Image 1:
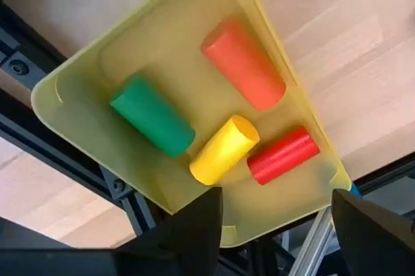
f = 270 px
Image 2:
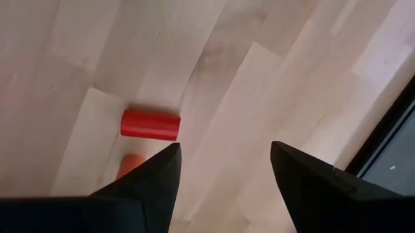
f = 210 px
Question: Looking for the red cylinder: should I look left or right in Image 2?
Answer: left

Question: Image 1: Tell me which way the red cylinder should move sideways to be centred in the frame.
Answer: left

